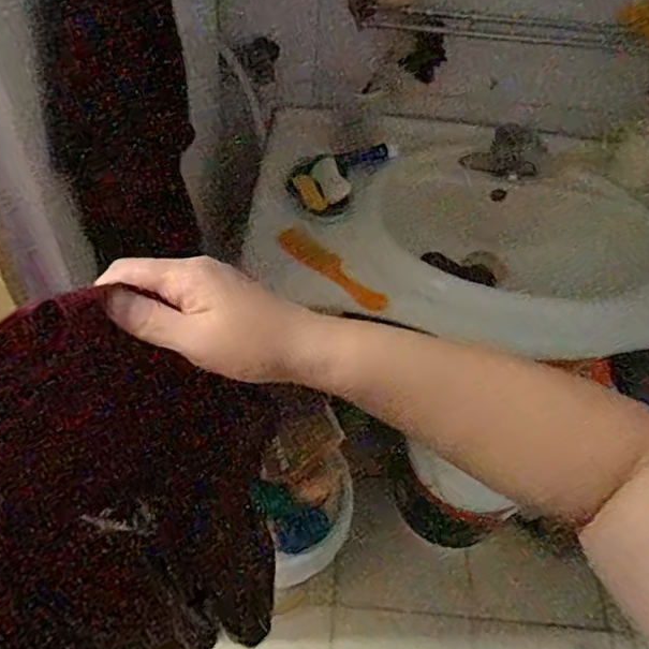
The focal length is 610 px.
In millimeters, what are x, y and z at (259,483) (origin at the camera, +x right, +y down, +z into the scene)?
(-103, 248, 998)

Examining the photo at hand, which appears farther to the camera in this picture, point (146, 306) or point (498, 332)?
point (498, 332)

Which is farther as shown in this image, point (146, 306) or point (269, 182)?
point (269, 182)

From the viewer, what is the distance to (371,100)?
0.993 m

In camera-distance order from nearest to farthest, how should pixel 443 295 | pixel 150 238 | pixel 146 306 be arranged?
pixel 146 306 < pixel 150 238 < pixel 443 295

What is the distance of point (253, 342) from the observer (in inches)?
12.77

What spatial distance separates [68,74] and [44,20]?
0.040 meters

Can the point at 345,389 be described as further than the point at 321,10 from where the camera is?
No

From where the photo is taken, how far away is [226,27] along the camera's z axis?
97.3 centimetres

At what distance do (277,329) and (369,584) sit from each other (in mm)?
1176

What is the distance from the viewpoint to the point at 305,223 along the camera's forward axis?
88.6 cm

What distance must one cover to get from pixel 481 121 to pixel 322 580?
99.3cm

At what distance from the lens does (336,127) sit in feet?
3.415

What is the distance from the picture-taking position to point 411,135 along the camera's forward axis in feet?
3.328

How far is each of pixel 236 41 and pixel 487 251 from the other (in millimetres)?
558

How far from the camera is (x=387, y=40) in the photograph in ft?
3.037

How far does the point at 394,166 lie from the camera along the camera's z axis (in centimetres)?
106.1

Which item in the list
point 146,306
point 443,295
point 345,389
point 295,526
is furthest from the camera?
point 295,526

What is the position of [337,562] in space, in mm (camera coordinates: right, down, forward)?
(29, 507, 1372)

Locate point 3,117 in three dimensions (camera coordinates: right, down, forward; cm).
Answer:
(-21.1, -13.7, 39.7)

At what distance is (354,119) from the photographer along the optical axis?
3.362 feet

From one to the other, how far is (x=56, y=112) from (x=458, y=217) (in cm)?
76.9

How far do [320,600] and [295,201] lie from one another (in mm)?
885
